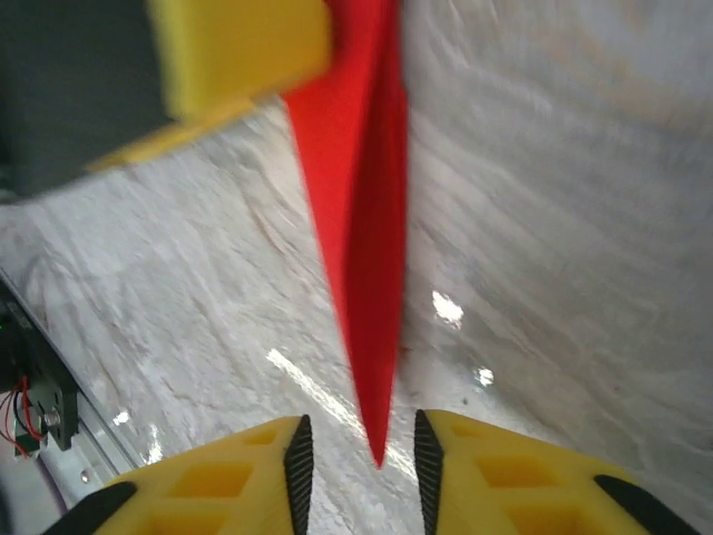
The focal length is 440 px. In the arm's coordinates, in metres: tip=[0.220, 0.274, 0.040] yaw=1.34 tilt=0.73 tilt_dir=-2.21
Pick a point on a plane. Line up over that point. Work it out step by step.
Plane: pixel (367, 246)
Where the gripper would land: (429, 387)
Gap right in the image ≈ -0.014 m
Gap up in the image ≈ 0.037 m
Image right, in the arm's axes = (cos(yaw), sin(yaw)) = (cos(1.34), sin(1.34)) = (0.229, 0.973)
Image up, in the arm's axes = (-sin(yaw), cos(yaw)) = (-0.973, 0.229)
Move = gap right * image right + gap up * image up = -0.014 * (0.229, 0.973) + 0.037 * (-0.973, 0.229) = (-0.039, -0.005) m
New position = tip + move = (0.220, 0.274) + (-0.039, -0.005) = (0.181, 0.269) m
Length of the move = sqrt((-0.039)^2 + (-0.005)^2) = 0.039 m
Lined up before moving (within 0.02 m)? 0.039 >= 0.02, so no
